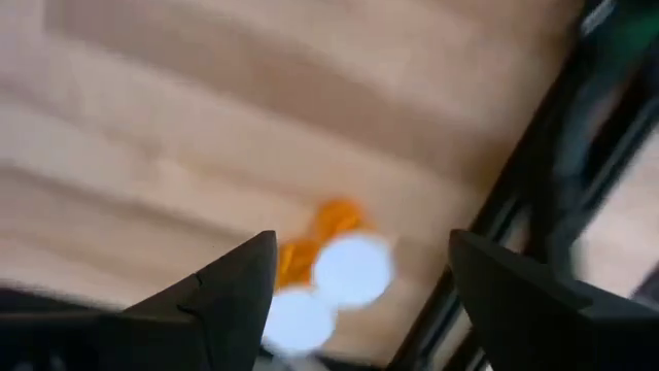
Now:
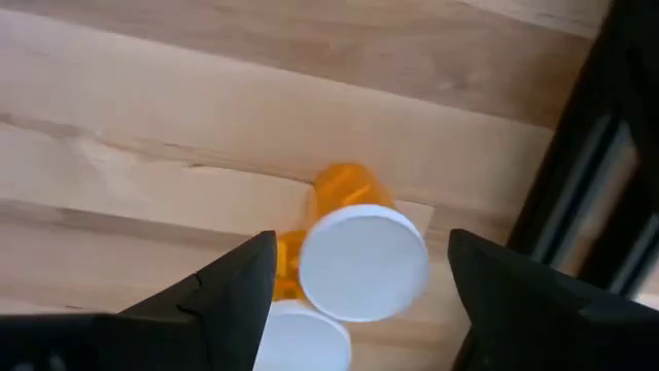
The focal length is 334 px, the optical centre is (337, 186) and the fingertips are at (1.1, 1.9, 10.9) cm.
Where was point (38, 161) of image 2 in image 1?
[122, 165]
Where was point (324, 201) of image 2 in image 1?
[323, 223]
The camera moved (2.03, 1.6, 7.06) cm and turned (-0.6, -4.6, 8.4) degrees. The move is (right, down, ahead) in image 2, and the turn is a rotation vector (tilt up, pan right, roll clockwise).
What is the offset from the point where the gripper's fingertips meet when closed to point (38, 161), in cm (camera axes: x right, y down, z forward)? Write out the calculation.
Same point in image 1: (122, 165)
Lens distortion: small
With the camera's turn undone = (122, 165) rotated by (0.6, 4.6, -8.4) degrees = (157, 191)
Parallax in x = 157 - 38 = 119 px
Pixels from centre = 157 - 337 = -180 px
Depth = (focal length × move right - pixels from centre × move ahead) / parallax = (334 × 2.03 - (-180) × 7.06) / 119 = (678.02 - (-1270.8)) / 119 = 1948.82 / 119 = 16.4 cm
Right of the camera ≈ -14.9 cm
Down from the camera ≈ -1.3 cm
From the fingertips = (right, down, depth) - fingertips = (-14.9, -1.3, 16.4) - (1.1, 1.9, 10.9) = (-16.0, -3.2, 5.5) cm
Would the fingertips close on that exact spot? no
